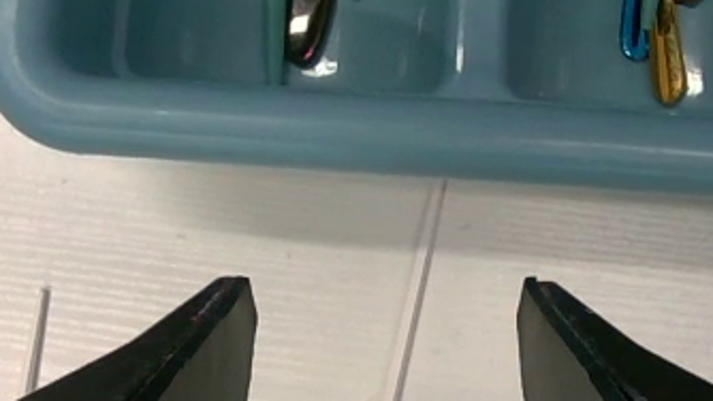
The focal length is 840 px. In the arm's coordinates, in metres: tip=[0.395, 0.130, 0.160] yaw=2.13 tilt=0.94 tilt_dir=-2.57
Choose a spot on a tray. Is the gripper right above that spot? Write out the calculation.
Tray: at (453, 131)
Where the gripper would land: (398, 275)
Offset right in the picture: about 0.016 m
Offset up in the picture: about 0.039 m
Picture right, in the arm's axes = (cos(yaw), sin(yaw)) = (cos(2.13), sin(2.13)) = (-0.531, 0.848)
Picture up, in the arm's axes = (-sin(yaw), cos(yaw)) = (-0.848, -0.531)
Move = offset right * picture right + offset up * picture up = 0.016 * (-0.531, 0.848) + 0.039 * (-0.848, -0.531) = (-0.042, -0.007) m
New position = tip + move = (0.395, 0.130) + (-0.042, -0.007) = (0.353, 0.123) m
Distance to move = sqrt((-0.042)^2 + (-0.007)^2) = 0.043 m
Lined up (within 0.02 m)? 0.043 >= 0.02, so no
